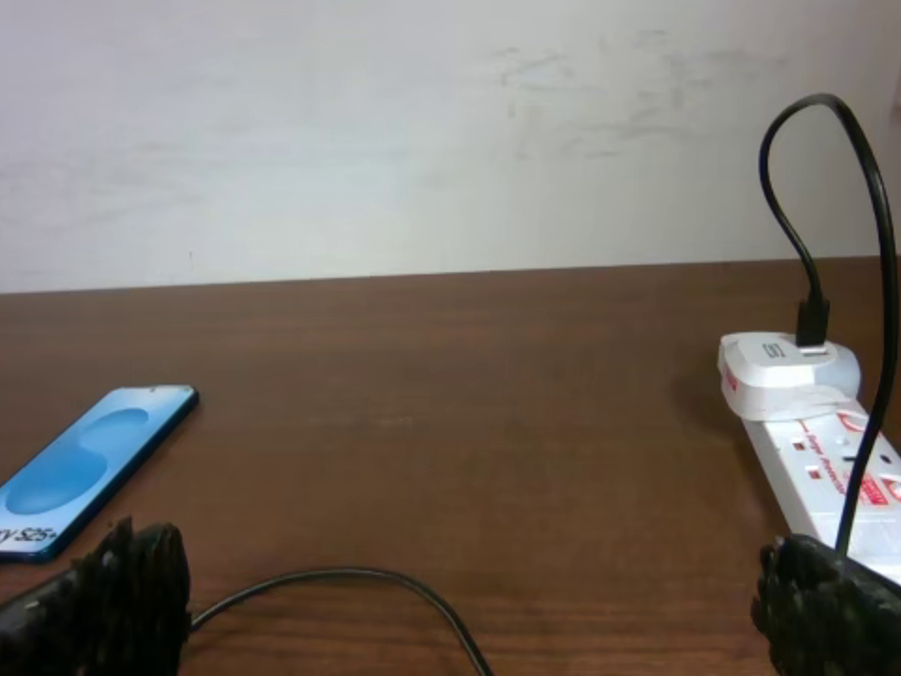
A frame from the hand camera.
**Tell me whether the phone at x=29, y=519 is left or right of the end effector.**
left

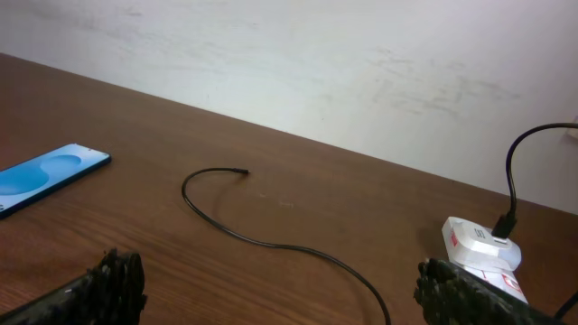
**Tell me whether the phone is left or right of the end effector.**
left

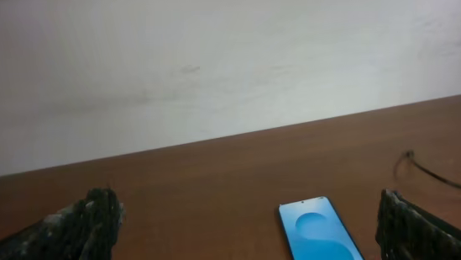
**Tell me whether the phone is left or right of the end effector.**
right

